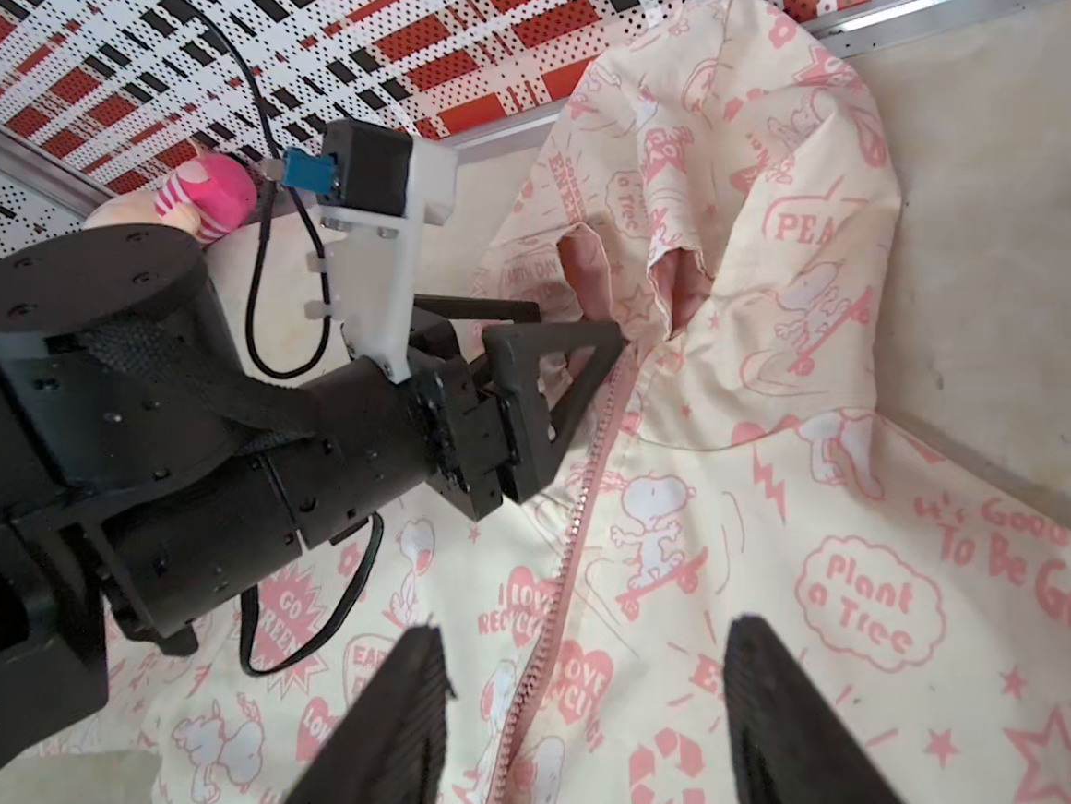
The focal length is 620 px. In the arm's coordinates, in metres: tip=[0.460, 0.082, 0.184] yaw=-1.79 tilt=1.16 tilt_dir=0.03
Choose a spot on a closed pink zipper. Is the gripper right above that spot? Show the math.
Closed pink zipper: at (559, 573)
Where the gripper would land: (818, 752)
Error right in the picture ≈ -0.094 m
Error up in the picture ≈ 0.064 m
Picture right, in the arm's axes = (cos(yaw), sin(yaw)) = (cos(-1.79), sin(-1.79)) = (-0.217, -0.976)
Picture up, in the arm's axes = (-sin(yaw), cos(yaw)) = (0.976, -0.217)
Move = error right × picture right + error up × picture up = -0.094 × (-0.217, -0.976) + 0.064 × (0.976, -0.217) = (0.083, 0.078) m
Target = tip + move = (0.460, 0.082) + (0.083, 0.078) = (0.543, 0.160) m
Length of the move = √(0.083² + 0.078²) = 0.114 m
Lined up (within 0.02 m)? 0.114 ≥ 0.02, so no
